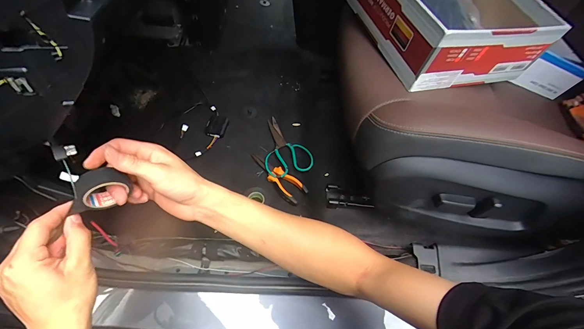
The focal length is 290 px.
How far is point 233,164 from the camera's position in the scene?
73.7cm

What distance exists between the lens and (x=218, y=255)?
0.549 m

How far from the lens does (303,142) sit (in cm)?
78.5

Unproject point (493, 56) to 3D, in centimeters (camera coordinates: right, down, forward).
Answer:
(30.7, -16.4, 44.2)

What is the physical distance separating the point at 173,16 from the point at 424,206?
2.599 feet

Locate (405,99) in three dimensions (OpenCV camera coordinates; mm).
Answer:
(171, -98, 440)

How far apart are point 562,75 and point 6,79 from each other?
32.62 inches

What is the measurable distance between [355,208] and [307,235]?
24.9 cm

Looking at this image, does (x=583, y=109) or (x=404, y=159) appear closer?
(x=404, y=159)

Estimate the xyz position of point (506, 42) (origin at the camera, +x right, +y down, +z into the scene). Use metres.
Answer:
(0.305, -0.173, 0.414)

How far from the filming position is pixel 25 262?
0.839ft

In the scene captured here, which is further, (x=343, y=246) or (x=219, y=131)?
(x=219, y=131)

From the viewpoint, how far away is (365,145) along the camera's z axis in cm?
45.6

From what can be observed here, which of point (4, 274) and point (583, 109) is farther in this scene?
point (583, 109)

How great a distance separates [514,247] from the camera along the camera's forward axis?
57.6 cm

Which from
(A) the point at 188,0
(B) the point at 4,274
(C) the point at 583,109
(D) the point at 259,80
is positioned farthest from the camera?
(D) the point at 259,80

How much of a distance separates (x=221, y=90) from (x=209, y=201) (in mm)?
558

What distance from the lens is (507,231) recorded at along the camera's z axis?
0.541m

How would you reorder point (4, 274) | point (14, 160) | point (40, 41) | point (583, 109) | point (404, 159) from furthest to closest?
point (583, 109)
point (404, 159)
point (14, 160)
point (4, 274)
point (40, 41)

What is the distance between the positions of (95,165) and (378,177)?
1.239ft

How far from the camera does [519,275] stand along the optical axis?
0.510 m

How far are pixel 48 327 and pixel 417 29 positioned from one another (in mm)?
539

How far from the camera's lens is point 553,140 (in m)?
0.421
